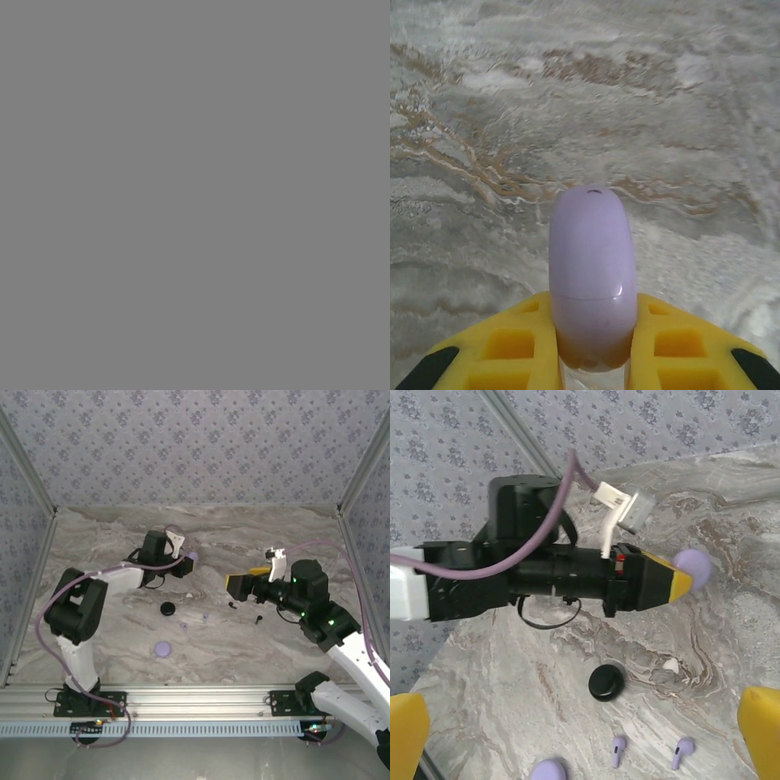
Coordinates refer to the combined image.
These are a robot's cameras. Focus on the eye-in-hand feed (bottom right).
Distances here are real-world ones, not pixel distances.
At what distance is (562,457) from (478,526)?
299 mm

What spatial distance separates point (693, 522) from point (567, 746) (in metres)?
0.387

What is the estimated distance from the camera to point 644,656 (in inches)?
16.77

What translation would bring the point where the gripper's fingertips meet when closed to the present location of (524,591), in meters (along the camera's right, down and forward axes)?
(-0.062, -0.028, 0.232)

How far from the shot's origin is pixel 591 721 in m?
0.412

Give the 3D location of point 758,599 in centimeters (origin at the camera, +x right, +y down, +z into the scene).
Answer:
(21.2, 1.7, 38.8)

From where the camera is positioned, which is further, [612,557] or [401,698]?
[612,557]

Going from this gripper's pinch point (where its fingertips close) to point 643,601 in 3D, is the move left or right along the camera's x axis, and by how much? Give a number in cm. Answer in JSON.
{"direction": "right", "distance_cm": 6.3}

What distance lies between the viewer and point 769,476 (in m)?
0.493

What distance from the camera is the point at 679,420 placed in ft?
1.977

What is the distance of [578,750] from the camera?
1.304 feet

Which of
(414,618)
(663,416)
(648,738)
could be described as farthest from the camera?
(663,416)

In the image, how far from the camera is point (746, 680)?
343 mm

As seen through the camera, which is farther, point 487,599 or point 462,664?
point 462,664

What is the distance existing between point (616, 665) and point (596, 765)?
5.01 inches

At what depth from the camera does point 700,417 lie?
0.578 m

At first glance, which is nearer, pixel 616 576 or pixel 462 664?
pixel 616 576

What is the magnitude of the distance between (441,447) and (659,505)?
517 millimetres

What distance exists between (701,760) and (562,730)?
0.599 feet

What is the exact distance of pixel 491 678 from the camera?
566 mm

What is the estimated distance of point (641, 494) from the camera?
31.5 cm

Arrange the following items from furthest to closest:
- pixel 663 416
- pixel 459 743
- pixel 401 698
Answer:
pixel 663 416 > pixel 459 743 > pixel 401 698

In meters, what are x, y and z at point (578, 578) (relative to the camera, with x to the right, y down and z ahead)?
(-0.006, -0.007, 0.323)

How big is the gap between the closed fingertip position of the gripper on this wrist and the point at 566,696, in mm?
383

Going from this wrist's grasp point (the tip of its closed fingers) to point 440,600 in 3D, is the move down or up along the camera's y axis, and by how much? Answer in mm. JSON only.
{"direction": "up", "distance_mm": 22}

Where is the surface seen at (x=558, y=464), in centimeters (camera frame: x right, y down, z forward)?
(-7.6, -34.6, 90.7)

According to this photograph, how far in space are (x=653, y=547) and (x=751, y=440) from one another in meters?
0.265
